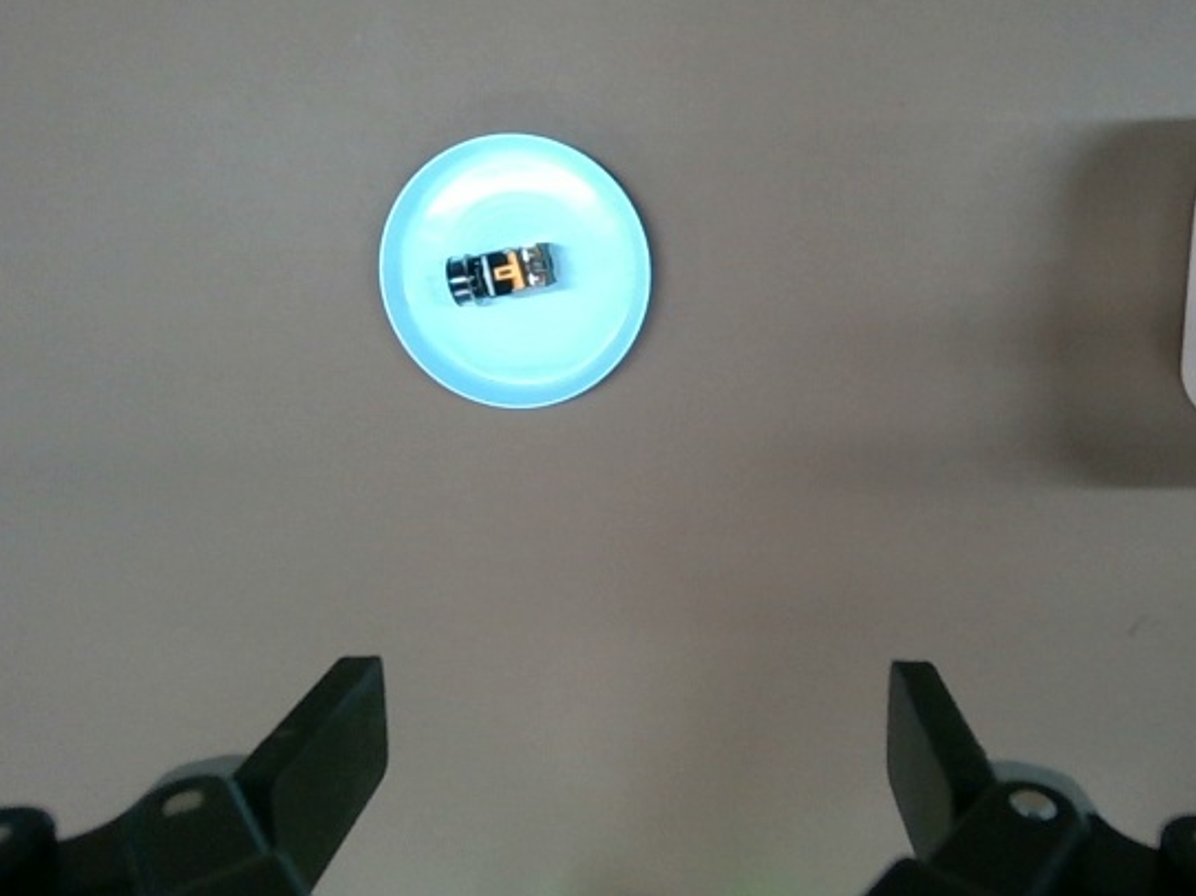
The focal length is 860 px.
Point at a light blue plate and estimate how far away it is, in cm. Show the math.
Pixel: (499, 193)
Edge pixels: (515, 135), (515, 407)
Span in pixels = 407 - 135 = 272 px
True span: about 18.4 cm
Depth = focal length * true span / span in pixels = 860 * 18.4 / 272 = 58.2 cm
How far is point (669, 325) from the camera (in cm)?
60.1
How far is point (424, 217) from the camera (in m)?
0.580
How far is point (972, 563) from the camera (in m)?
0.628
